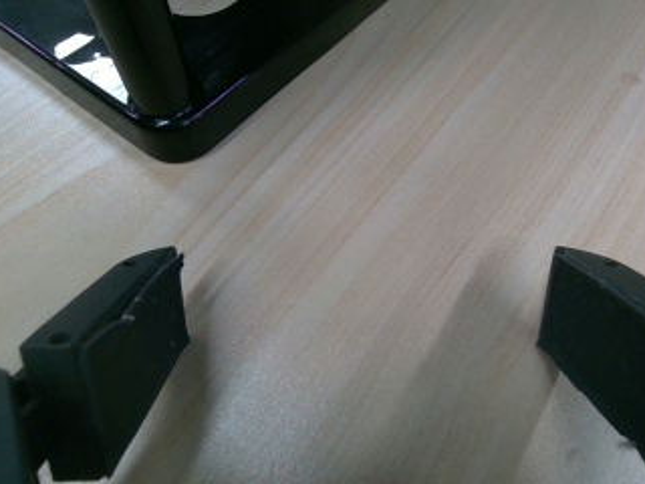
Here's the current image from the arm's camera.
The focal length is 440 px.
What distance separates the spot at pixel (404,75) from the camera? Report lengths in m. 0.142 m
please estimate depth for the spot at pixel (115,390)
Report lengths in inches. 2.6 in
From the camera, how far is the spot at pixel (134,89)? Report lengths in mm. 109 mm
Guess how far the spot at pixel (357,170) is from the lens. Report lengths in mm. 124 mm
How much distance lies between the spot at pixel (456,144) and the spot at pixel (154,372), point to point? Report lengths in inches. 4.0 in
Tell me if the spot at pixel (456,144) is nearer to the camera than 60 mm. no
